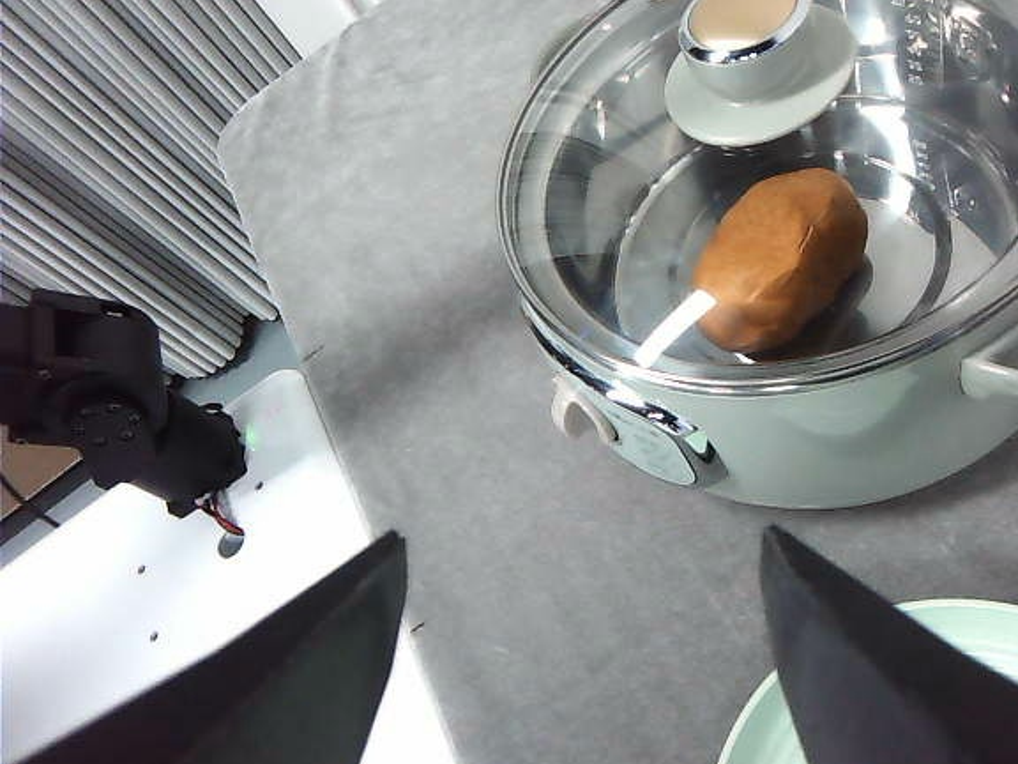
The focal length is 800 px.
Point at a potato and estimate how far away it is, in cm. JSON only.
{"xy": [783, 250], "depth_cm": 33.3}
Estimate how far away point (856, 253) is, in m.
0.360
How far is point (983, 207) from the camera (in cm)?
36.4
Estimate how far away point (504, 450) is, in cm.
46.0
